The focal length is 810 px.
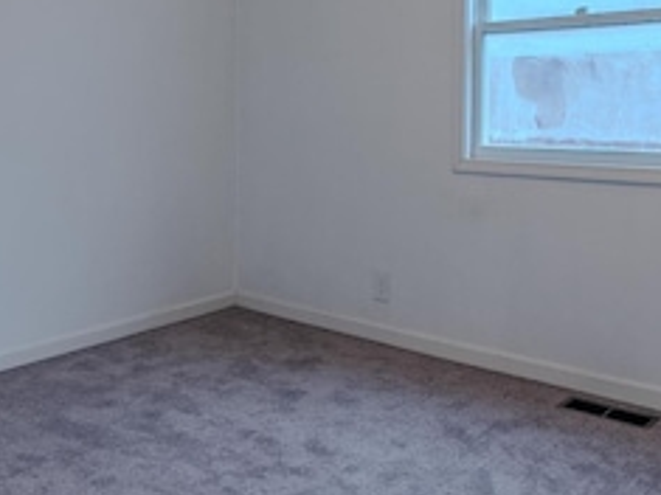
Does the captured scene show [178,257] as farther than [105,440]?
Yes

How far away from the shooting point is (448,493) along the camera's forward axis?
257 cm

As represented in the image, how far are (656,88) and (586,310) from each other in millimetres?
923

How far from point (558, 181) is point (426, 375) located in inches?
39.5

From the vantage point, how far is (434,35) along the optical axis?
359cm

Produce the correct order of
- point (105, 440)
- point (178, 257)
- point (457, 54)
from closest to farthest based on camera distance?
point (105, 440)
point (457, 54)
point (178, 257)

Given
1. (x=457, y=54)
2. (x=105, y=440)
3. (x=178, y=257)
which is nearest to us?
(x=105, y=440)

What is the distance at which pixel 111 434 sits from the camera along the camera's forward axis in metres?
3.03

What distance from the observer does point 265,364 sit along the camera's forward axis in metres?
3.75

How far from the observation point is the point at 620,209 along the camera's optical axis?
10.2 feet

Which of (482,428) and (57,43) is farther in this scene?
(57,43)

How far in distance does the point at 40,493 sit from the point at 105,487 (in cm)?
19

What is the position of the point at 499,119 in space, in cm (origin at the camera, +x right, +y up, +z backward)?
(75, 58, -353)

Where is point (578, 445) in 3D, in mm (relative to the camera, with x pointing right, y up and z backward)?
(845, -656, -2862)

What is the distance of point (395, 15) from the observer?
12.2 ft

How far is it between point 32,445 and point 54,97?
1.61 m

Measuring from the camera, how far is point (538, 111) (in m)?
3.39

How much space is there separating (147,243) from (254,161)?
0.73 meters

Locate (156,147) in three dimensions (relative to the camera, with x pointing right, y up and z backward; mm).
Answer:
(-904, 534, -4212)

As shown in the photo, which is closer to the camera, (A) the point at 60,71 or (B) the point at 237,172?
(A) the point at 60,71

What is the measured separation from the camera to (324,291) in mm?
4262

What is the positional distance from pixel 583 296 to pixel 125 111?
7.73ft

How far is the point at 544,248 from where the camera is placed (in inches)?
133
